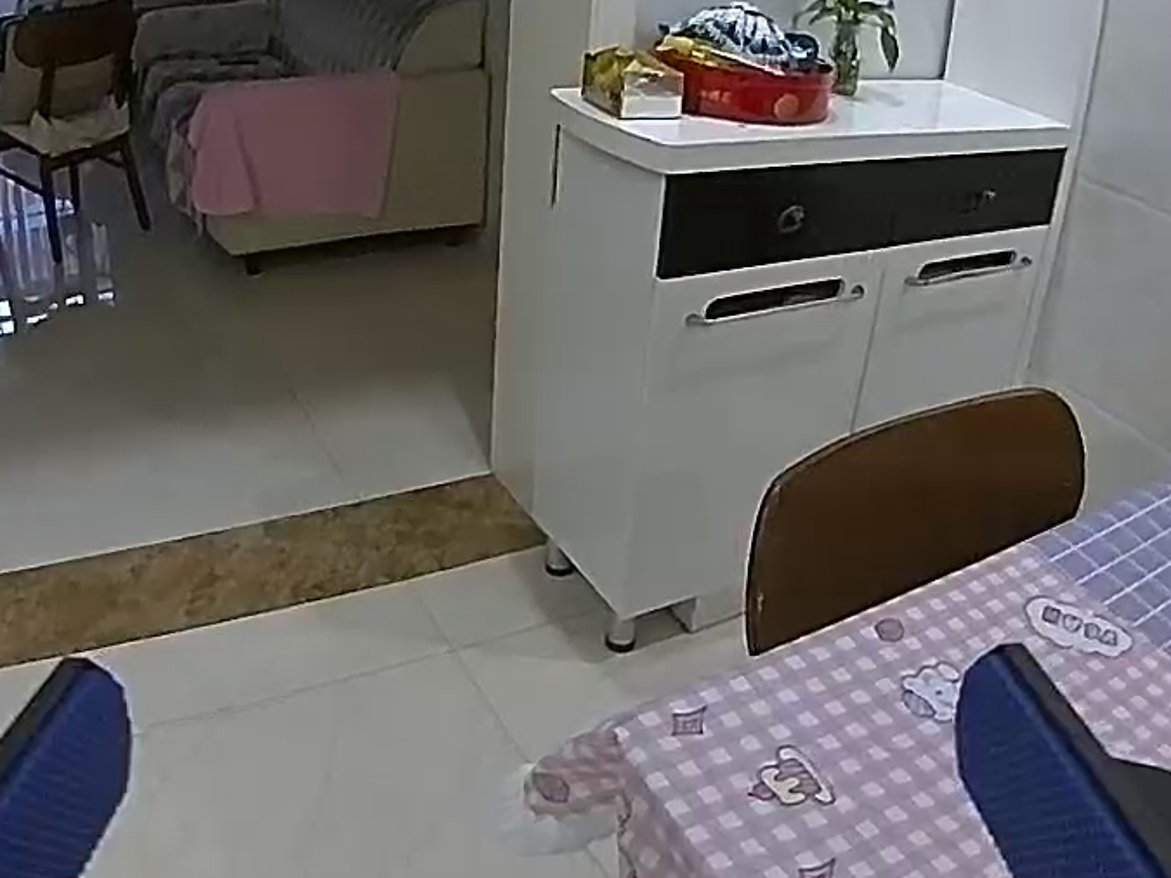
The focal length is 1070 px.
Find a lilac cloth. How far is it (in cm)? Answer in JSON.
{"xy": [280, 143], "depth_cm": 292.7}
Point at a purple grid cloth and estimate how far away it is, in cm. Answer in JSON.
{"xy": [811, 864], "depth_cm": 57.3}
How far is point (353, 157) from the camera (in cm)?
304.7
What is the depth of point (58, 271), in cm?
310.2
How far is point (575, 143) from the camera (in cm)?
158.2
